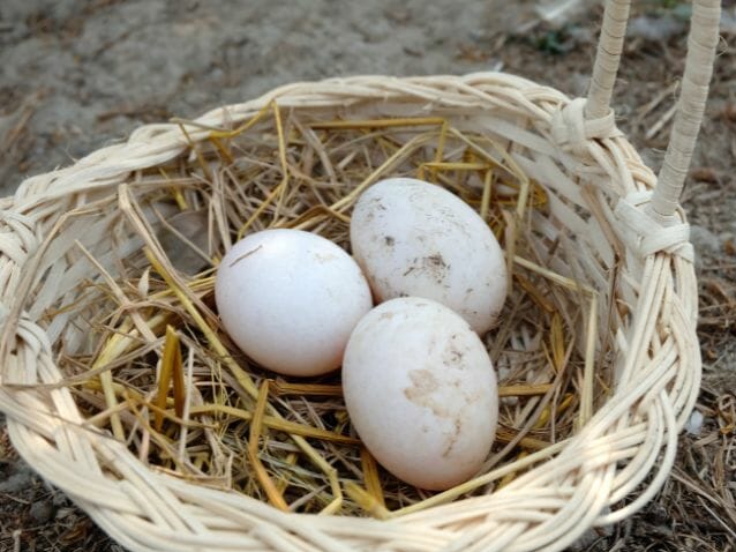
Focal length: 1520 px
Query: Compute the norm of the vector from the basket interior at (317, 195) to the white egg at (421, 392). Use millimetres. Format: JSON
Result: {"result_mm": 132}
Query: How far is point (721, 131) to point (230, 133)? Use millimetres. Format: JSON
Result: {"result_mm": 247}
Query: Could you work out the distance between point (408, 154) and point (510, 403)? Use millimetres. Format: JSON
Result: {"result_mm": 114}
